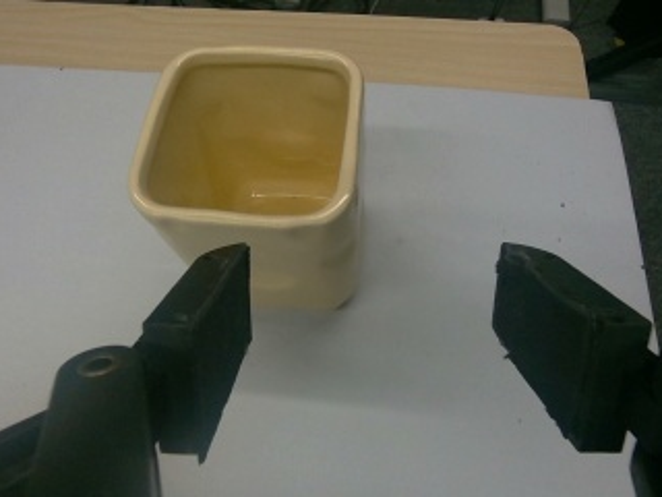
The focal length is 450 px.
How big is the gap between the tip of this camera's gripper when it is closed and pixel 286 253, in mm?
66

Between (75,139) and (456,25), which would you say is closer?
(75,139)

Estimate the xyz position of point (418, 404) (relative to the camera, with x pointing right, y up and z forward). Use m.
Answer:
(0.044, -0.078, 0.225)

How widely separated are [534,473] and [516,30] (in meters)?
0.33

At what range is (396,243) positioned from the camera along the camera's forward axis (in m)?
0.26

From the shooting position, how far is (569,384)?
2.93 inches

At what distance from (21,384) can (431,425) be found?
0.716 feet

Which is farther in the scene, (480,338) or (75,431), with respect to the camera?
(480,338)

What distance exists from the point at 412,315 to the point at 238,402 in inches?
4.02

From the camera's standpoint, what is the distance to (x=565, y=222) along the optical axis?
0.26 m

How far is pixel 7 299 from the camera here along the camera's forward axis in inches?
10.47

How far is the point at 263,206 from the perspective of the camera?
0.27 meters

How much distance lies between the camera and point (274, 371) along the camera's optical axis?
9.33 inches

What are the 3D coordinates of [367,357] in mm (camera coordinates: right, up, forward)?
(19, -57, 237)

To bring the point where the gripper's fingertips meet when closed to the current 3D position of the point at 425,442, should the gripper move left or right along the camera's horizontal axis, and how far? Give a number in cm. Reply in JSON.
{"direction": "right", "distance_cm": 3.6}

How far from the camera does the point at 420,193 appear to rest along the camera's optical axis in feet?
0.91

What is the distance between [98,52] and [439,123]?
29.7cm

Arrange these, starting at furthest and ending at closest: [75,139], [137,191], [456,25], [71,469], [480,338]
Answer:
[456,25] → [75,139] → [480,338] → [137,191] → [71,469]

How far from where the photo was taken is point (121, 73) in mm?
344

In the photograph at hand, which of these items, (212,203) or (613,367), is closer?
(613,367)

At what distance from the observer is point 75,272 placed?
27.1 centimetres

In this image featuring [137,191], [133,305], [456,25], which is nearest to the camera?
[137,191]

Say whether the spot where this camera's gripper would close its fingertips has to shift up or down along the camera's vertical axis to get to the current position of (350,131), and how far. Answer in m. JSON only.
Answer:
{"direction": "up", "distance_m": 0.050}

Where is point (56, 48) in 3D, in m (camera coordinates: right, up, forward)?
(-0.239, 0.174, 0.391)

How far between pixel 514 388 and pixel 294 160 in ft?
0.54

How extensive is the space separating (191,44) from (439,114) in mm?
223

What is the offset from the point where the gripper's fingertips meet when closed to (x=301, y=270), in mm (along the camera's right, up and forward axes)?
(-22, -3, 75)
